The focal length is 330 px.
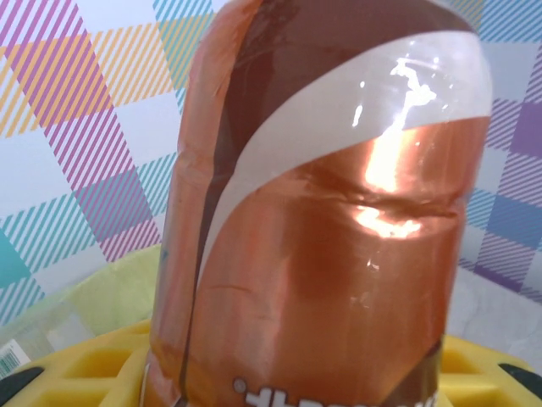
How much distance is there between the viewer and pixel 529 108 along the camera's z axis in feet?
1.749

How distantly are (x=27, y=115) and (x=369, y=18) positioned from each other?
440mm

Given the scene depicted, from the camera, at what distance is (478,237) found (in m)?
0.688

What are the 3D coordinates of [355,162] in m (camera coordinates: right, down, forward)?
(0.014, -0.006, 0.051)

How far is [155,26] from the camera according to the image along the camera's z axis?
42.9 cm

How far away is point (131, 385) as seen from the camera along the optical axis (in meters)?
0.057

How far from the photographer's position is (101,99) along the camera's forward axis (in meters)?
0.418

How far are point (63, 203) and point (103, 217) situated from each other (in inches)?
2.21

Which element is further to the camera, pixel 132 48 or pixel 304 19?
pixel 132 48

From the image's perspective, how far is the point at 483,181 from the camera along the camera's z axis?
63.3 cm

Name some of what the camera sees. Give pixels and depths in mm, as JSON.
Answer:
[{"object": "plastic bottle", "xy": [339, 237], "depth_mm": 51}]

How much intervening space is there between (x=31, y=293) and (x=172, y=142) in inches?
11.13

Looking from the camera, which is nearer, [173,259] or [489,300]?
[173,259]

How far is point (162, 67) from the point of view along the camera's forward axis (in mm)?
452

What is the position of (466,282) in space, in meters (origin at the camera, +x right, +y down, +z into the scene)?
(0.399, 0.156, 0.657)

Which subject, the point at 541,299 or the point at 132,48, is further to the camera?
the point at 541,299

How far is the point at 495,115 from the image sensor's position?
0.573 m

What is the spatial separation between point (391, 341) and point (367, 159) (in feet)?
0.095
